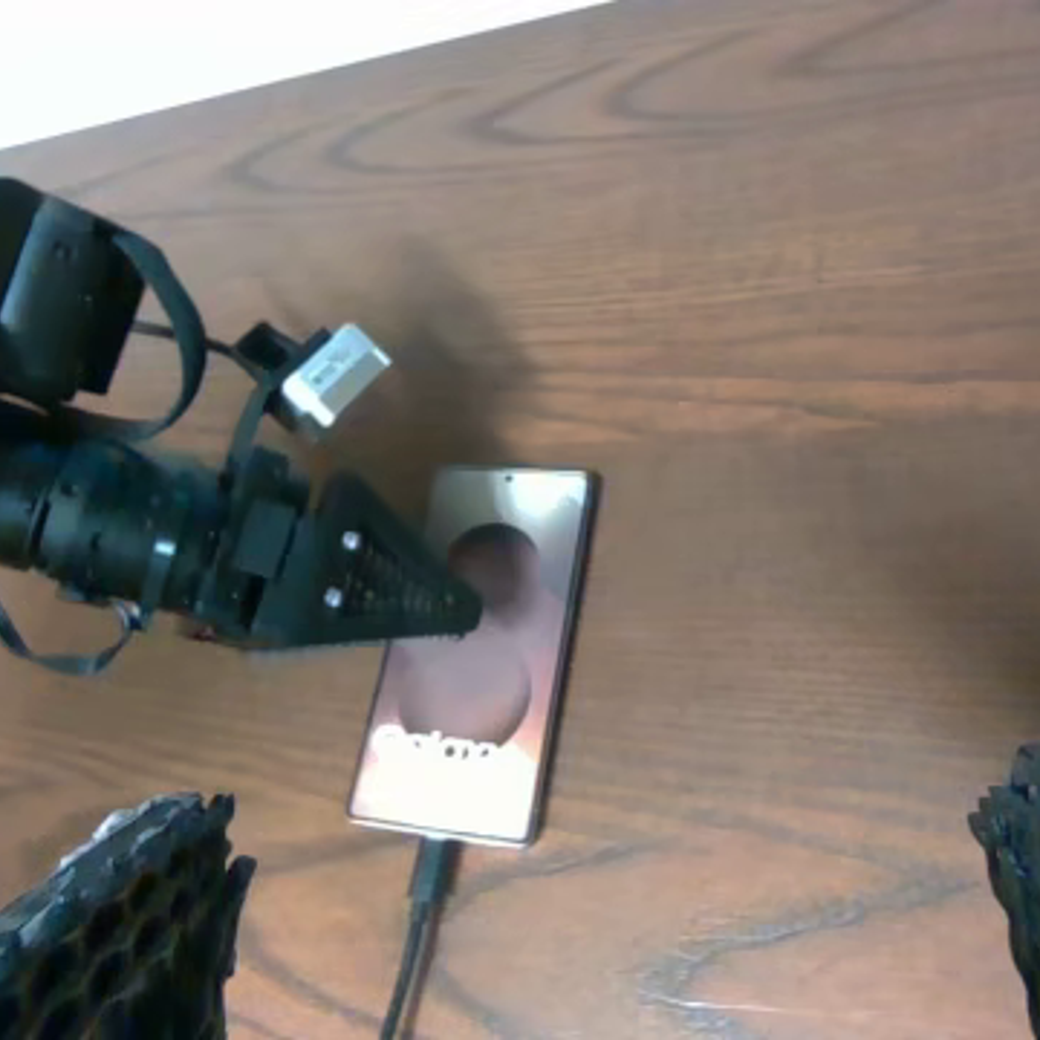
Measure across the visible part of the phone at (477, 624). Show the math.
Actual size ≈ 16.8 cm
Edges: (440, 835), (506, 468)
Size in the image = √((506 - 440)² + (835 - 468)²) = 373 px
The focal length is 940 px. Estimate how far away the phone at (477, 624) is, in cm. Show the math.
Distance from the camera = focal length × actual size / size in the image = 940 × 16.8 / 373 = 42.3 cm
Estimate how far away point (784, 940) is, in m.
0.313
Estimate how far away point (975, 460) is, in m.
0.376
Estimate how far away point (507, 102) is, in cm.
60.3
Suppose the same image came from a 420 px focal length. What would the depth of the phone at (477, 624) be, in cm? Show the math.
Distance from the camera = focal length × actual size / size in the image = 420 × 16.8 / 373 = 18.9 cm
